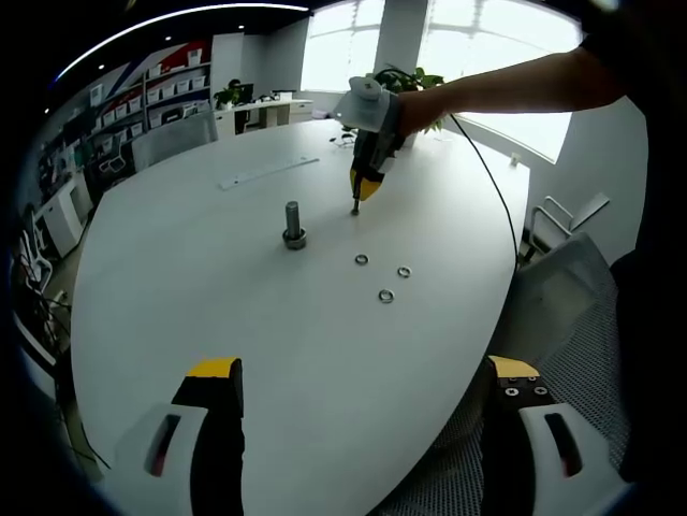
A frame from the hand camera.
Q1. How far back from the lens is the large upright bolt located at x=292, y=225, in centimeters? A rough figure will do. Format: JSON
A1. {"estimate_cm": 30}

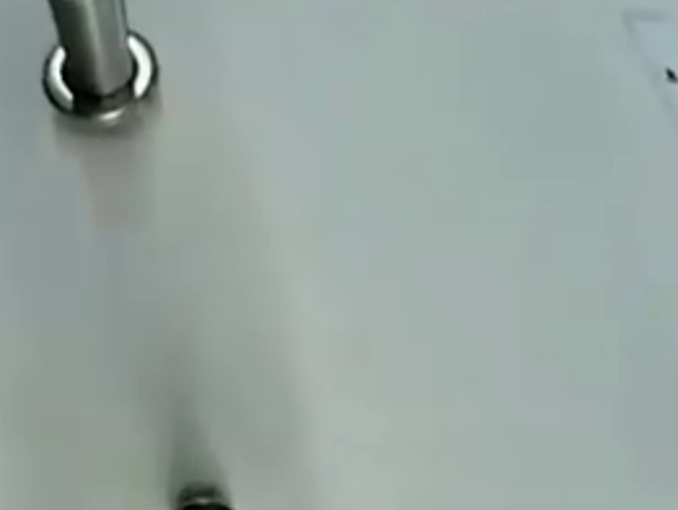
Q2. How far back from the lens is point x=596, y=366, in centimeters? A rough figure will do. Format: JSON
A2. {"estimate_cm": 19}

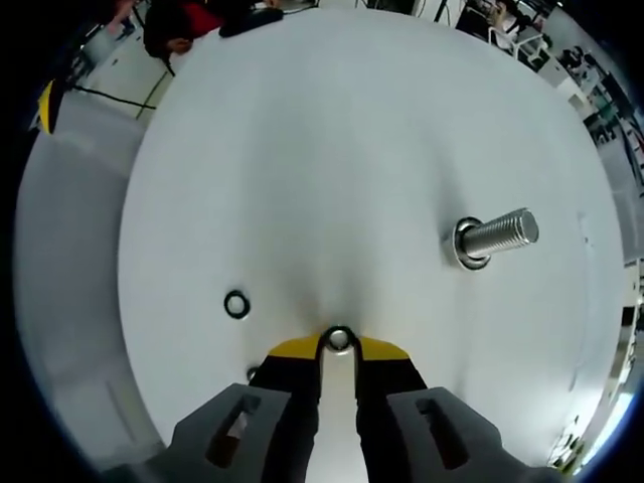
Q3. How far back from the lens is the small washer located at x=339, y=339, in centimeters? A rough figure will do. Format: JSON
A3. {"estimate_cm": 12}

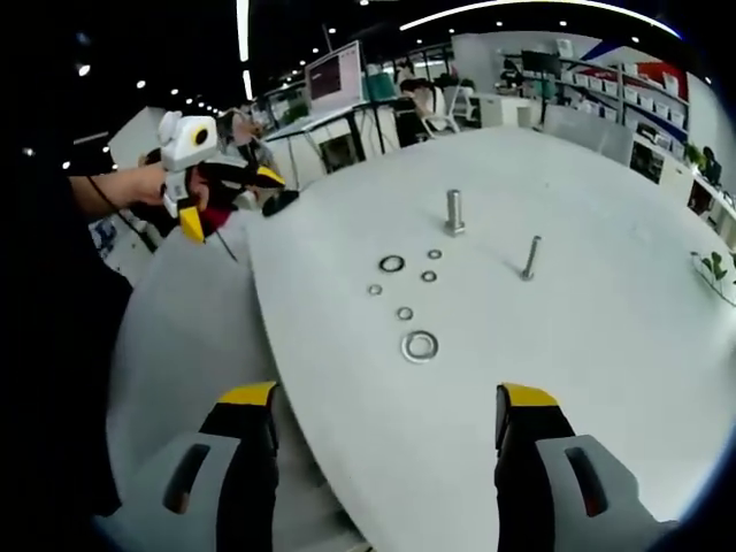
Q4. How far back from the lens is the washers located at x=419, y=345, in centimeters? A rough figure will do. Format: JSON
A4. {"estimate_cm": 23}

